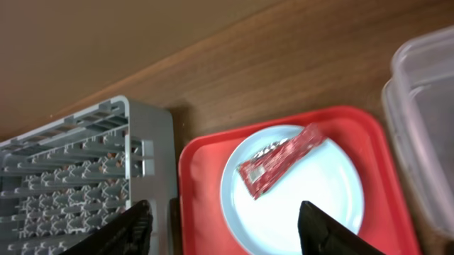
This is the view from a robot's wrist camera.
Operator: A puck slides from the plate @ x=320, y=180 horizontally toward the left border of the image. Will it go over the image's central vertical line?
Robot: yes
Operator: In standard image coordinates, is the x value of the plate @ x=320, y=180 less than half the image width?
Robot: no
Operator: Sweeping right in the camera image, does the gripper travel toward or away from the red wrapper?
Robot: toward
